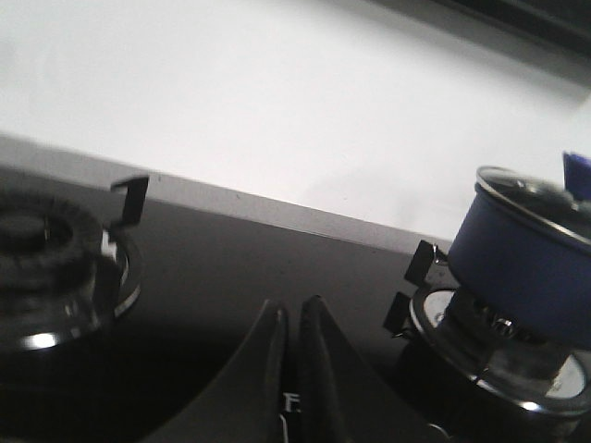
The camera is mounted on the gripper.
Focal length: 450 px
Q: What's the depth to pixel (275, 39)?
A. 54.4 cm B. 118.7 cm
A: A
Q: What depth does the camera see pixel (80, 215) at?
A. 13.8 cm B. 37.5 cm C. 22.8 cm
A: B
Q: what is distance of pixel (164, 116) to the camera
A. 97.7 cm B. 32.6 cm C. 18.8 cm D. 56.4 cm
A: D
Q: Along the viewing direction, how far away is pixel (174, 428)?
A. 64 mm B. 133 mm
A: A
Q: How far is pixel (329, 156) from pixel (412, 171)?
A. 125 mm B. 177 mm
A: A
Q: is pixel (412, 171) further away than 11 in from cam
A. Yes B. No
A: A
